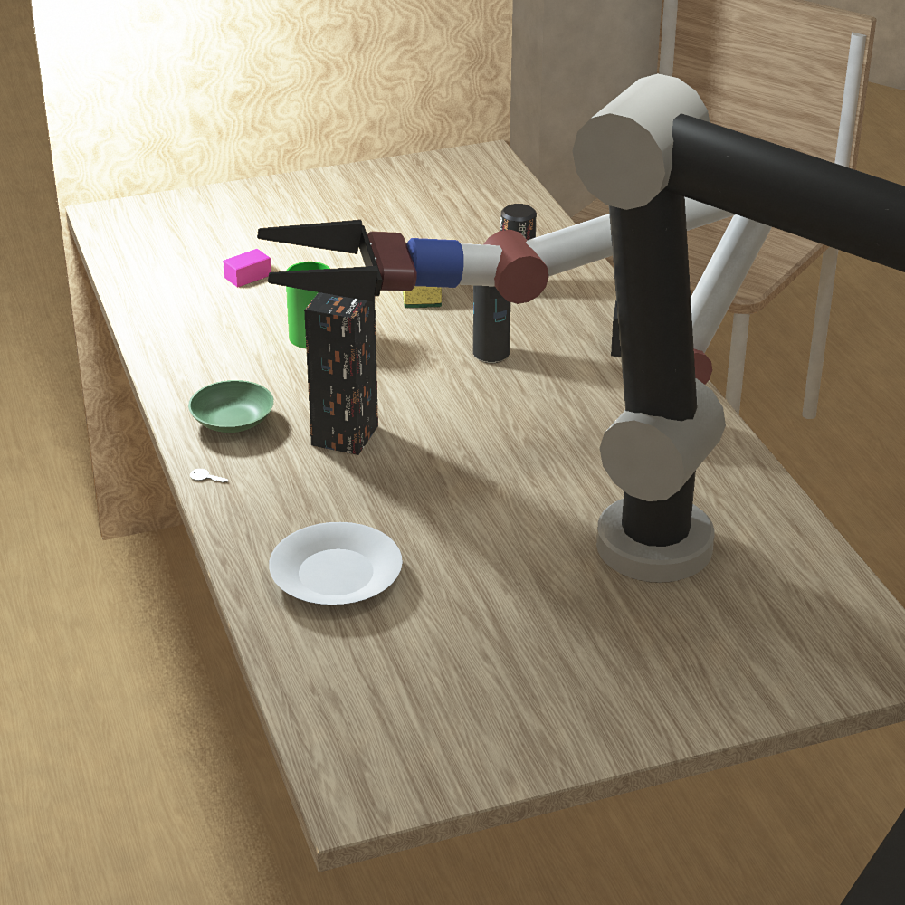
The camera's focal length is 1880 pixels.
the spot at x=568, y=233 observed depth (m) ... 2.28
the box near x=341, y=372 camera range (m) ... 2.44
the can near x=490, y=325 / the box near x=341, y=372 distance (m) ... 0.30
